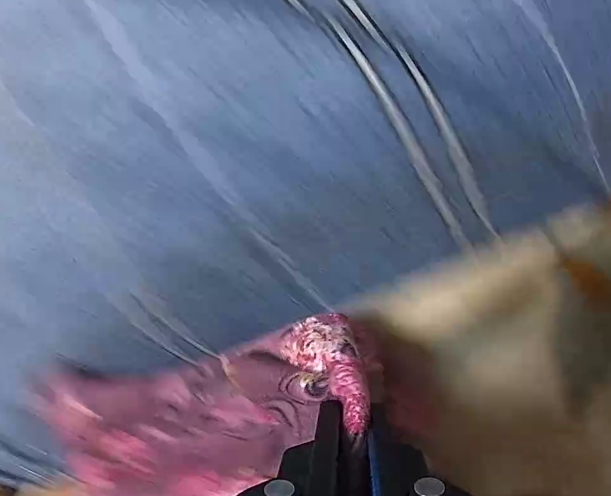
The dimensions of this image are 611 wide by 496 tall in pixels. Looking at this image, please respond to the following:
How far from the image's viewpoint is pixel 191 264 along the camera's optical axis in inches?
7.36

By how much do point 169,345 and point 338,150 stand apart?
0.143m

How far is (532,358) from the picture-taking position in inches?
5.14

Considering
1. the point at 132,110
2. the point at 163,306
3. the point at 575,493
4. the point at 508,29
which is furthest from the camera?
the point at 163,306

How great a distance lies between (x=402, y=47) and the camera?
136mm

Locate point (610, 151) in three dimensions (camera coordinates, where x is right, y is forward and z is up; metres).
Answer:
(0.151, 0.149, 0.057)

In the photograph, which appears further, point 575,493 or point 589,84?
point 589,84

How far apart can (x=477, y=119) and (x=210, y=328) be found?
167 millimetres

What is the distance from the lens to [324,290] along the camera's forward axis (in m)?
0.190

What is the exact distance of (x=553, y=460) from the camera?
0.320ft

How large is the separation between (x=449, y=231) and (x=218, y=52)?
12.9 centimetres

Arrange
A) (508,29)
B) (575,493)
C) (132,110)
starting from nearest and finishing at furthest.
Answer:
(575,493) → (508,29) → (132,110)

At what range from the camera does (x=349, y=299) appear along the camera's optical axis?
0.631ft

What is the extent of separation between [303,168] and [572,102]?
0.415 feet

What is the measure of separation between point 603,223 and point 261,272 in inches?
6.83

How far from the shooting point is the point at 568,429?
0.332ft

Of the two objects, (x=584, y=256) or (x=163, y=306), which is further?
(x=163, y=306)

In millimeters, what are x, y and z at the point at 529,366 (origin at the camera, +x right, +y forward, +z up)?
(88, 130, -44)

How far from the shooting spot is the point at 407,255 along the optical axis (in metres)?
0.178

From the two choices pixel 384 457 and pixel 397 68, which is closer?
pixel 384 457

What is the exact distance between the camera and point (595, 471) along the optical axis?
84 millimetres

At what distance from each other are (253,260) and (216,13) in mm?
115

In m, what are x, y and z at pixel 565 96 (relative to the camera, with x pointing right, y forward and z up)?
(0.112, 0.137, 0.074)
